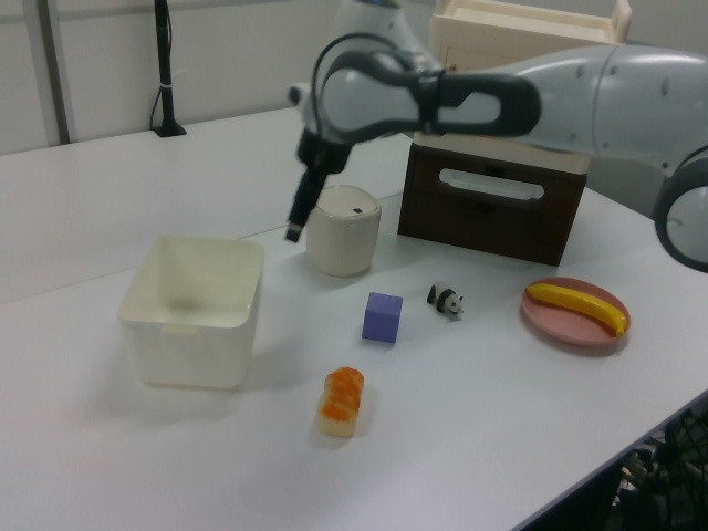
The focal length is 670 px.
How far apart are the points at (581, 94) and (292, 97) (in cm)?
43.1
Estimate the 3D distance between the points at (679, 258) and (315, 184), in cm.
49.6
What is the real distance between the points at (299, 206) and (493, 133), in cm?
33.5
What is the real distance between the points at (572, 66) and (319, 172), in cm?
38.8
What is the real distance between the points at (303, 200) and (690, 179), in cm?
50.5
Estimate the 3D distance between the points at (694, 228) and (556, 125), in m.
0.170
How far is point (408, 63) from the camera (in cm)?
79.0
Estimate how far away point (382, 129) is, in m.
0.754
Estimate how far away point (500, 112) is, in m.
0.675
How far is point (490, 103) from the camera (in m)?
0.677
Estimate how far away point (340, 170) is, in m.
0.953
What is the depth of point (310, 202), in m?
0.931
